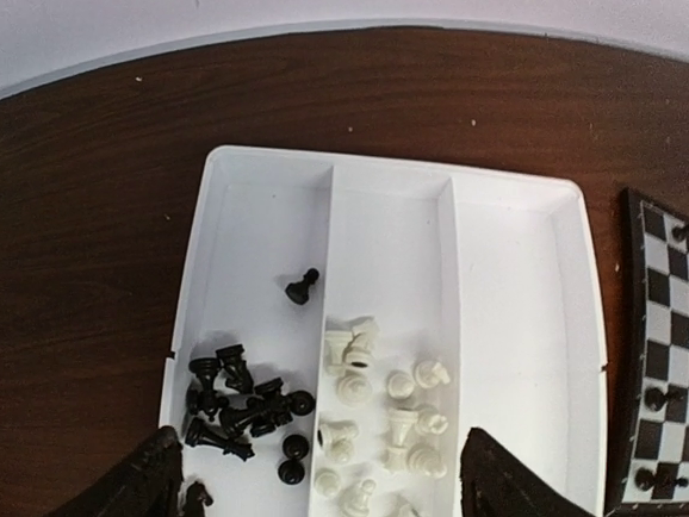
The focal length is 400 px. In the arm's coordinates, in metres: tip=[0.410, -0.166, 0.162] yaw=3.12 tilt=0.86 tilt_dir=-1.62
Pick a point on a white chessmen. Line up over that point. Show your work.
White chessmen: pixel (405, 423)
Spot straight below the gripper: (314, 434)
Gap right in the picture ≈ 0.053 m
Gap up in the picture ≈ 0.005 m
Picture right, in the arm's axes = (cos(yaw), sin(yaw)) = (cos(3.12), sin(3.12)) = (-1.000, 0.022)
Picture up, in the arm's axes = (-sin(yaw), cos(yaw)) = (-0.022, -1.000)
Move = gap right × picture right + gap up × picture up = 0.053 × (-1.000, 0.022) + 0.005 × (-0.022, -1.000) = (-0.053, -0.004) m
New position = tip + move = (0.410, -0.166) + (-0.053, -0.004) = (0.357, -0.170) m
Length of the move = √((-0.053)² + (-0.004)²) = 0.053 m
Lined up before moving (within 0.02 m)? 0.053 ≥ 0.02, so no
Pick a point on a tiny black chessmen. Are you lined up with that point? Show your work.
Tiny black chessmen: pixel (240, 417)
Spot straight below the gripper: (314, 434)
Gap right in the picture ≈ -0.042 m
Gap up in the picture ≈ 0.008 m
Picture right, in the arm's axes = (cos(yaw), sin(yaw)) = (cos(3.12), sin(3.12)) = (-1.000, 0.022)
Picture up, in the arm's axes = (-sin(yaw), cos(yaw)) = (-0.022, -1.000)
Move = gap right × picture right + gap up × picture up = -0.042 × (-1.000, 0.022) + 0.008 × (-0.022, -1.000) = (0.042, -0.009) m
New position = tip + move = (0.410, -0.166) + (0.042, -0.009) = (0.452, -0.175) m
Length of the move = √(0.042² + (-0.009)²) = 0.043 m
Lined up (within 0.02 m)? 0.043 ≥ 0.02, so no
